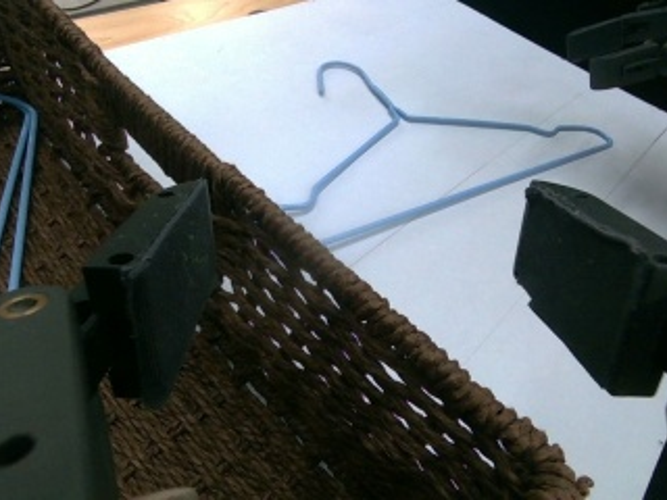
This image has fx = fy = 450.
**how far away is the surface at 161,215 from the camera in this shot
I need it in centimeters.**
9.0 centimeters.

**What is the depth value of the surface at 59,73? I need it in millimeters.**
Around 238 millimeters.

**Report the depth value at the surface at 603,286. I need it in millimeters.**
83 millimeters, roughly.

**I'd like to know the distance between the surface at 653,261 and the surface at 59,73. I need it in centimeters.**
27.3 centimeters

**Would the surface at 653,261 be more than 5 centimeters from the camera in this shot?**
Yep.

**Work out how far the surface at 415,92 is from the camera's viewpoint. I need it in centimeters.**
It's 44.2 centimeters away.

